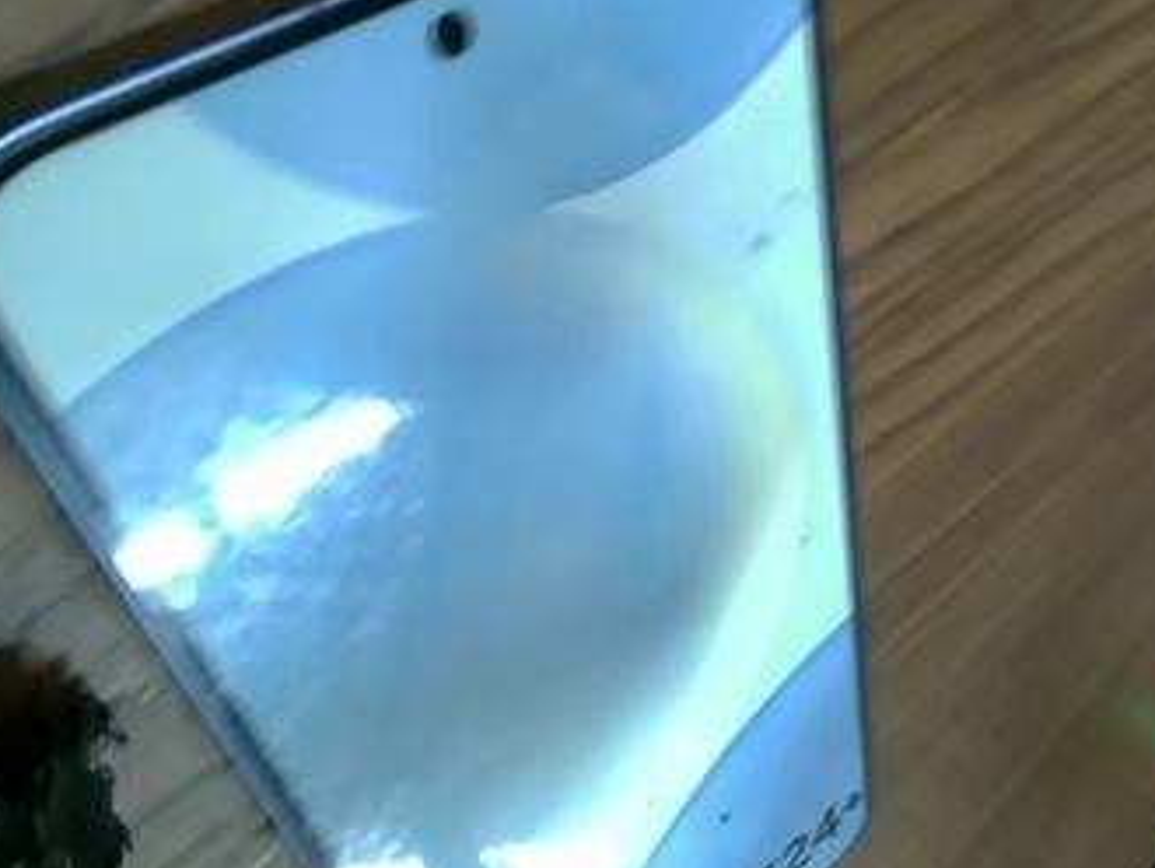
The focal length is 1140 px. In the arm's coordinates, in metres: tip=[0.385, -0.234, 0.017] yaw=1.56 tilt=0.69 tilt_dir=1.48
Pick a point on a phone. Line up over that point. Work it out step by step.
Phone: at (386, 302)
Spot straight below the gripper: (460, 623)
Offset right in the picture ≈ -0.004 m
Offset up in the picture ≈ 0.037 m
Picture right, in the arm's axes = (cos(yaw), sin(yaw)) = (cos(1.56), sin(1.56)) = (0.011, 1.000)
Picture up, in the arm's axes = (-sin(yaw), cos(yaw)) = (-1.000, 0.011)
Move = offset right × picture right + offset up × picture up = -0.004 × (0.011, 1.000) + 0.037 × (-1.000, 0.011) = (-0.037, -0.004) m
Target = tip + move = (0.385, -0.234) + (-0.037, -0.004) = (0.348, -0.238) m
Length of the move = √((-0.037)² + (-0.004)²) = 0.037 m
Lined up to begin with (within 0.02 m)? 0.037 ≥ 0.02, so no
